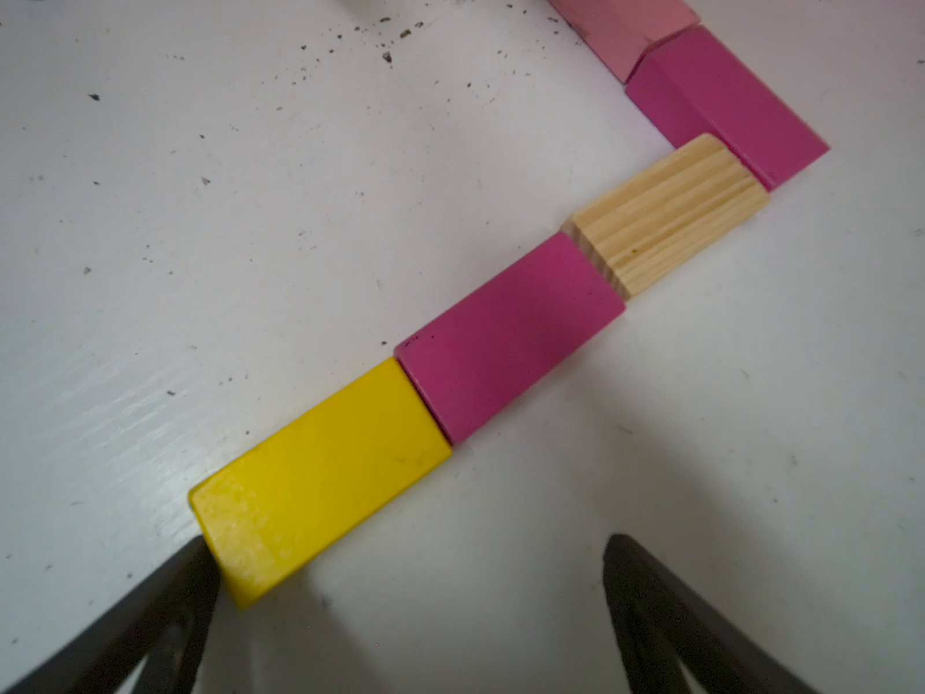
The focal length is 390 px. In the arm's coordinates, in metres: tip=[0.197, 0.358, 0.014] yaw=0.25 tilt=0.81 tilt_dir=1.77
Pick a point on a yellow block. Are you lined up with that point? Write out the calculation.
Yellow block: at (307, 485)
Spot straight below the gripper: (407, 557)
Error right in the image: about -0.026 m
Error up in the image: about 0.017 m
Image right, in the arm's axes = (cos(yaw), sin(yaw)) = (cos(0.25), sin(0.25)) = (0.969, 0.247)
Image up, in the arm's axes = (-sin(yaw), cos(yaw)) = (-0.247, 0.969)
Move = error right * image right + error up * image up = -0.026 * (0.969, 0.247) + 0.017 * (-0.247, 0.969) = (-0.029, 0.010) m
New position = tip + move = (0.197, 0.358) + (-0.029, 0.010) = (0.168, 0.368) m
Length of the move = sqrt((-0.029)^2 + 0.010^2) = 0.031 m
Lined up (within 0.02 m)? 0.031 >= 0.02, so no
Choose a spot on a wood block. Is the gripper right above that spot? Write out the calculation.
Wood block: at (642, 229)
Spot straight below the gripper: (407, 557)
Error right in the image: about 0.070 m
Error up in the image: about 0.085 m
Image right, in the arm's axes = (cos(yaw), sin(yaw)) = (cos(0.25), sin(0.25)) = (0.969, 0.247)
Image up, in the arm's axes = (-sin(yaw), cos(yaw)) = (-0.247, 0.969)
Move = error right * image right + error up * image up = 0.070 * (0.969, 0.247) + 0.085 * (-0.247, 0.969) = (0.047, 0.100) m
New position = tip + move = (0.197, 0.358) + (0.047, 0.100) = (0.244, 0.458) m
Length of the move = sqrt(0.047^2 + 0.100^2) = 0.110 m
Lined up (within 0.02 m)? 0.110 >= 0.02, so no
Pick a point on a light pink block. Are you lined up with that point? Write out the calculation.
Light pink block: at (619, 27)
Spot straight below the gripper: (407, 557)
Error right in the image: about 0.077 m
Error up in the image: about 0.168 m
Image right, in the arm's axes = (cos(yaw), sin(yaw)) = (cos(0.25), sin(0.25)) = (0.969, 0.247)
Image up, in the arm's axes = (-sin(yaw), cos(yaw)) = (-0.247, 0.969)
Move = error right * image right + error up * image up = 0.077 * (0.969, 0.247) + 0.168 * (-0.247, 0.969) = (0.033, 0.182) m
New position = tip + move = (0.197, 0.358) + (0.033, 0.182) = (0.230, 0.540) m
Length of the move = sqrt(0.033^2 + 0.182^2) = 0.185 m
Lined up (within 0.02 m)? 0.185 >= 0.02, so no
